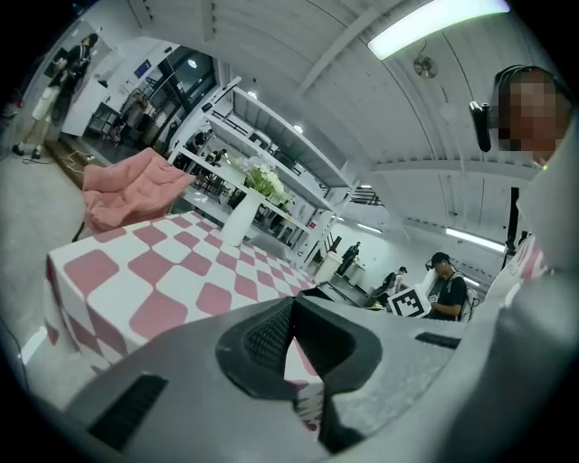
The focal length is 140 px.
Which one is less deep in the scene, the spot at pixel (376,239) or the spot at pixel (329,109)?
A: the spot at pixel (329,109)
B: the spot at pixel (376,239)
A
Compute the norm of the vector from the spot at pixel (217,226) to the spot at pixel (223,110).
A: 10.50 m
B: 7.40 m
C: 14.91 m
B
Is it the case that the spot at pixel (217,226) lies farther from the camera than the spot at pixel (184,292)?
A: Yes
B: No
A
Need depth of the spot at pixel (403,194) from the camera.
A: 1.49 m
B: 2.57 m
B
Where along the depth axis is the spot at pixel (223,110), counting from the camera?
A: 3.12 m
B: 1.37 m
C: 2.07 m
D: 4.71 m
D
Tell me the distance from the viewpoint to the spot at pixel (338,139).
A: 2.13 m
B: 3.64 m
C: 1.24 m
A
